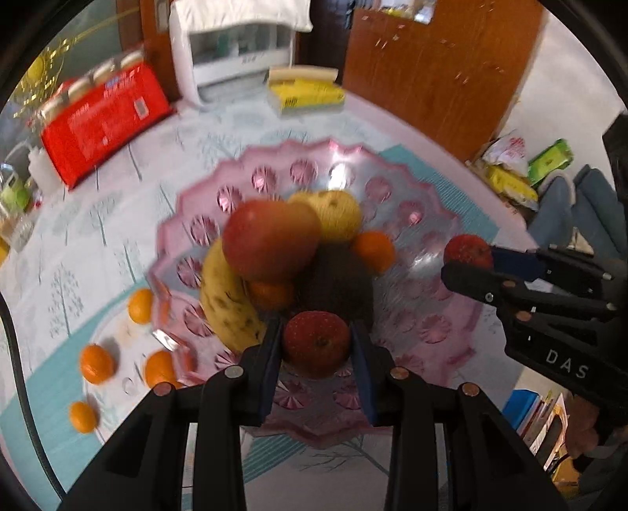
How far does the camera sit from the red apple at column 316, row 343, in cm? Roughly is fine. That's 10 cm.
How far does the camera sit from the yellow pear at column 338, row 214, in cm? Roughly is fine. That's 19 cm.
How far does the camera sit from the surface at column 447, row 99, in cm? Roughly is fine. That's 116 cm.
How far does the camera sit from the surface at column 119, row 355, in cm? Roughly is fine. That's 17 cm.
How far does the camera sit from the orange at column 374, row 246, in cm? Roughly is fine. That's 20 cm.
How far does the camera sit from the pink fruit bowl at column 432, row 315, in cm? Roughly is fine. That's 18 cm.
